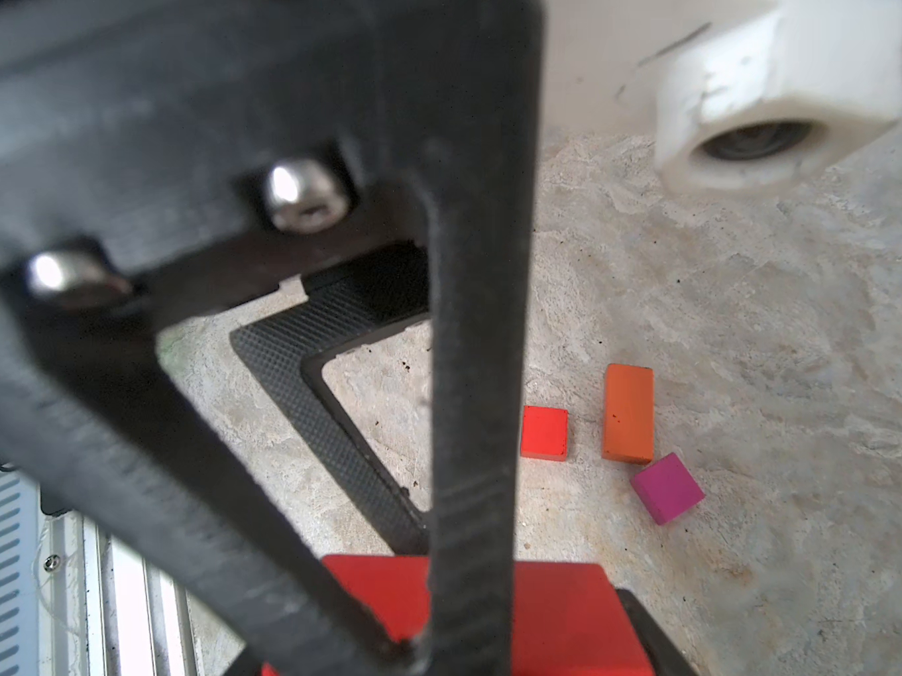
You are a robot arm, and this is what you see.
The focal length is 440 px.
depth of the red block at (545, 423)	0.30 meters.
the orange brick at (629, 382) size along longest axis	0.06 meters.
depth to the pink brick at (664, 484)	0.27 meters.
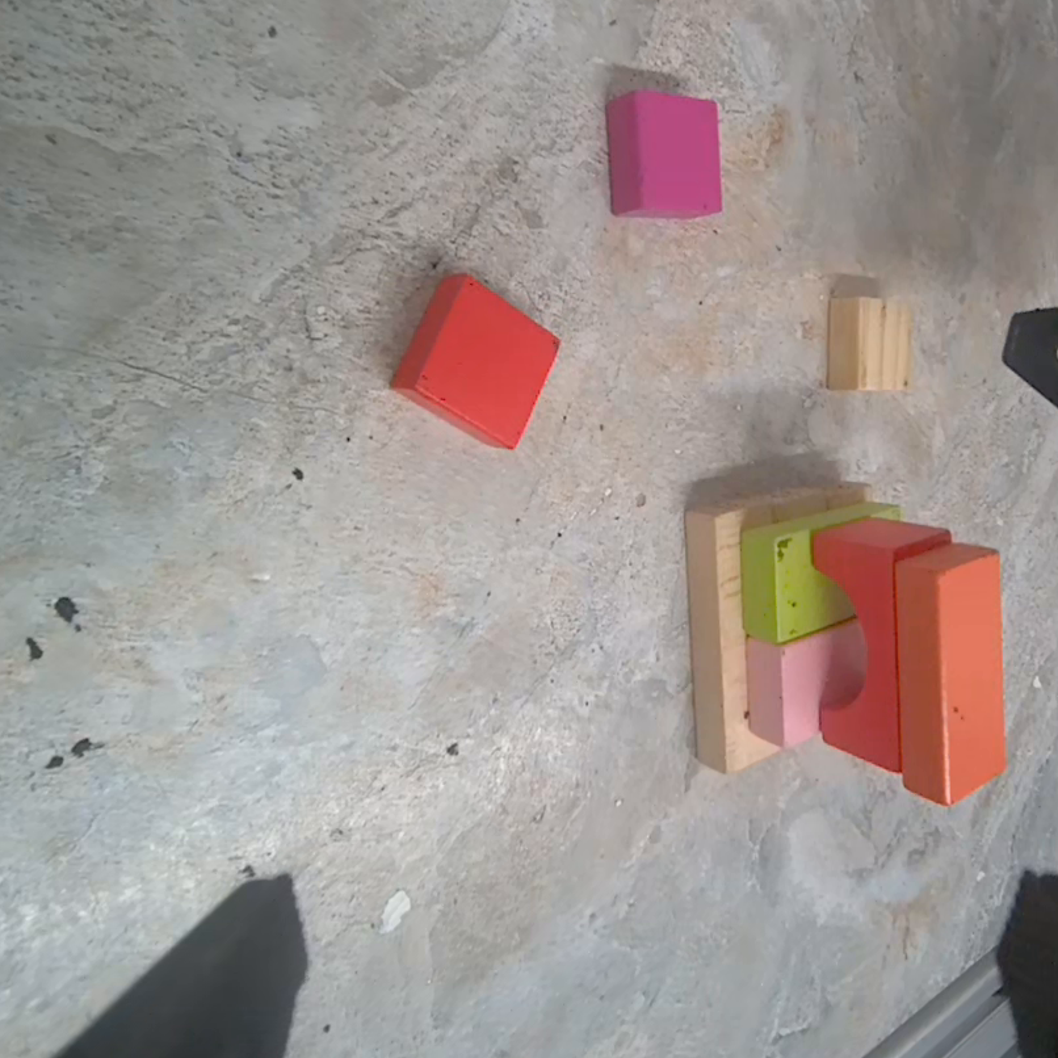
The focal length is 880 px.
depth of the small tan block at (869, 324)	0.30 meters.
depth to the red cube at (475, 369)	0.21 meters.
